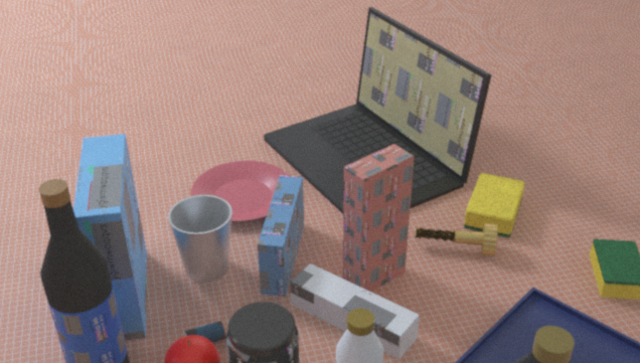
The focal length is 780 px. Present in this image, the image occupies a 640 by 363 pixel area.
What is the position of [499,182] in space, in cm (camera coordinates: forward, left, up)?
(128.2, -29.3, -0.2)

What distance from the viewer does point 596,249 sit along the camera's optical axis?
3.769 feet

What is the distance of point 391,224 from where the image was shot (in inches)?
42.38

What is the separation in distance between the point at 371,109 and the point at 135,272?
651mm

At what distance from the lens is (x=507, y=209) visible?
1.22m

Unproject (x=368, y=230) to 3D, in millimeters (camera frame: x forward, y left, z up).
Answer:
(1050, -65, -66)

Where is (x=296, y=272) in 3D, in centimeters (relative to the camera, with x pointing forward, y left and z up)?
(116.1, 3.5, -13.5)

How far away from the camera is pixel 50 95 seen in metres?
1.61

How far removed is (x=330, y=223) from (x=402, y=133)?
27.6 cm

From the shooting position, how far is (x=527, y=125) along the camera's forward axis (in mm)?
1495

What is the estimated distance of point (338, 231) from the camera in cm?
123.9

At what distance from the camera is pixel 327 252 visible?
1197 mm

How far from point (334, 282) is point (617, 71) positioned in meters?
0.93

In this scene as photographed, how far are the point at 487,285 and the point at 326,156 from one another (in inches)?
15.67

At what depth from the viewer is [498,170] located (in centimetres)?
137.4

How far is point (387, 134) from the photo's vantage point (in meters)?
1.45
